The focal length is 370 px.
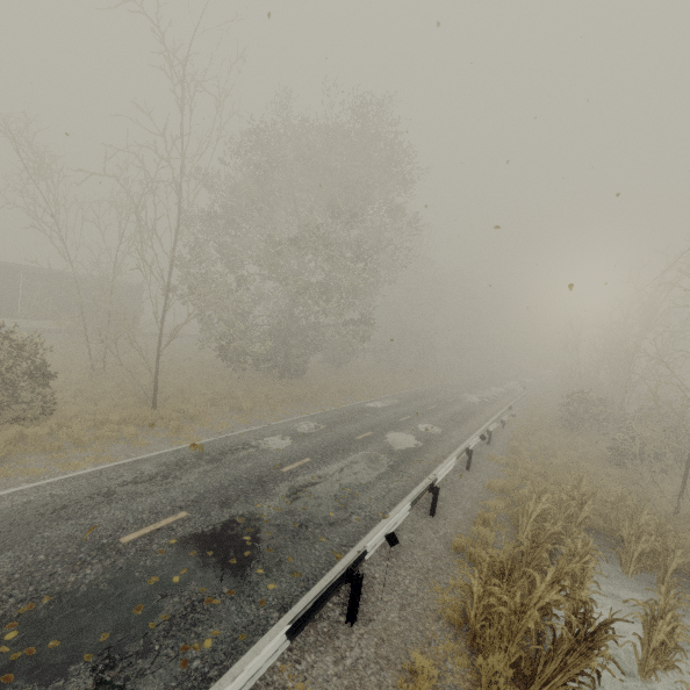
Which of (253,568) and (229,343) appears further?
(229,343)

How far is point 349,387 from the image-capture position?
2674 centimetres

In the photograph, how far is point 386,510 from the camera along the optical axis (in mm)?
10613

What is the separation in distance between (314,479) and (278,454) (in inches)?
81.1

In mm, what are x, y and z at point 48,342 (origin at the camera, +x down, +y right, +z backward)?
(-186, -20962, -25897)

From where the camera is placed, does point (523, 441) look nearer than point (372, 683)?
No

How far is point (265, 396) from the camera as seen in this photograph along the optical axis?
2220 cm

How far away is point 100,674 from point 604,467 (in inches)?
843

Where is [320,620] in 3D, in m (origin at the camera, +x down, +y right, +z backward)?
(4.92, -0.45, -6.59)

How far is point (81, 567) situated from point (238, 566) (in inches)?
108

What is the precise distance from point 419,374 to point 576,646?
1366 inches

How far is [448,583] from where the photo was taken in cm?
820

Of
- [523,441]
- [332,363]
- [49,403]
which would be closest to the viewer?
[49,403]

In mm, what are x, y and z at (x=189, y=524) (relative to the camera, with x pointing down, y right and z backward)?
(4046, -3496, -8283)

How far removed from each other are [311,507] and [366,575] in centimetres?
249

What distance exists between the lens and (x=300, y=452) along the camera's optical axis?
535 inches

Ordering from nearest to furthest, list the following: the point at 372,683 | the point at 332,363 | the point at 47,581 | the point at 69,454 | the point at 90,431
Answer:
the point at 372,683
the point at 47,581
the point at 69,454
the point at 90,431
the point at 332,363

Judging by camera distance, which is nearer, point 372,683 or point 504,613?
point 372,683

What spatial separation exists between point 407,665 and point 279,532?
146 inches

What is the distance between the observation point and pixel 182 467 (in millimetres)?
11022

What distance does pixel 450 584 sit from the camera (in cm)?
810

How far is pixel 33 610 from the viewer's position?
5.56 metres
